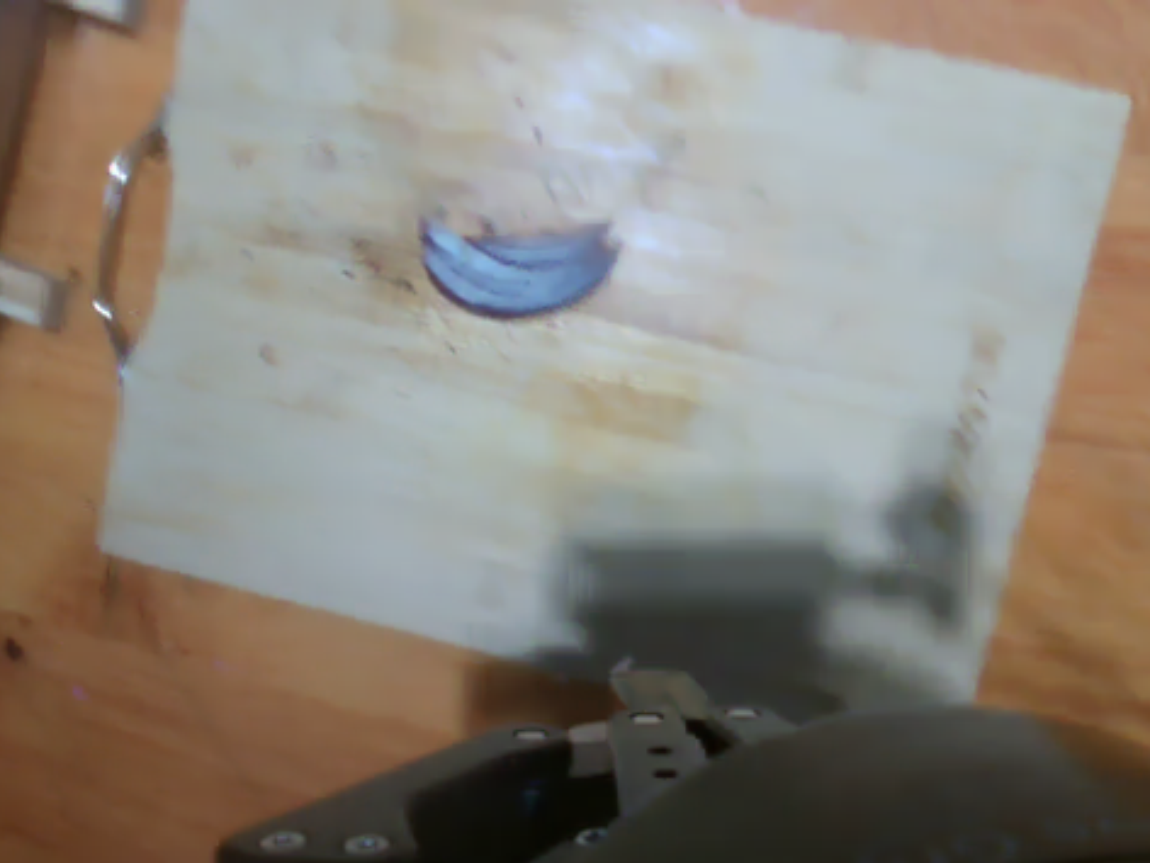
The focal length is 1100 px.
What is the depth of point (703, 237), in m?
0.39
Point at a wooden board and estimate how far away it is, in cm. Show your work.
Pixel: (385, 448)
Opposite edges: (166, 259), (1049, 400)
Size in pixels = √((1049 - 166)² + (400 - 259)²) = 894 px
Physical size ≈ 32.4 cm
Depth = focal length × physical size / size in pixels = 1100 × 32.4 / 894 = 39.9 cm
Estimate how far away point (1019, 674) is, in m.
0.40
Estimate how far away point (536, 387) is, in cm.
40.4
